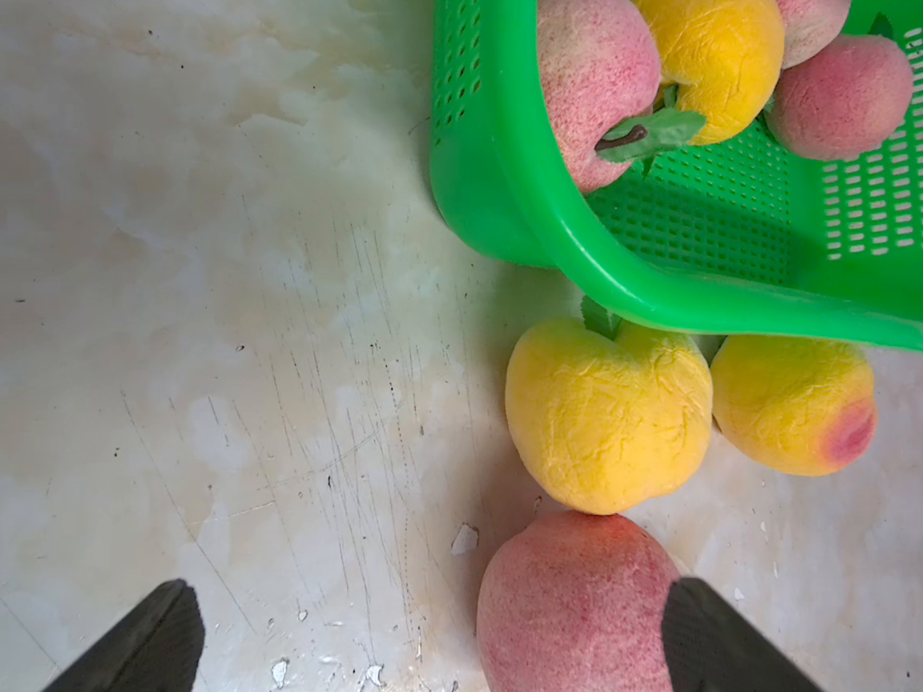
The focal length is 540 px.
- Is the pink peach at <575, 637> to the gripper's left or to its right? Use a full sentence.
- In the photo, the pink peach at <575, 637> is found to the right of the gripper.
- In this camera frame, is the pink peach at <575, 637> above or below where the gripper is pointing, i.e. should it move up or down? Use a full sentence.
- Pointing the TCP at the pink peach at <575, 637> means moving it in the image down.
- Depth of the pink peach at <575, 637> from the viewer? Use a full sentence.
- The pink peach at <575, 637> lies at roughly 168 millimetres from the camera.
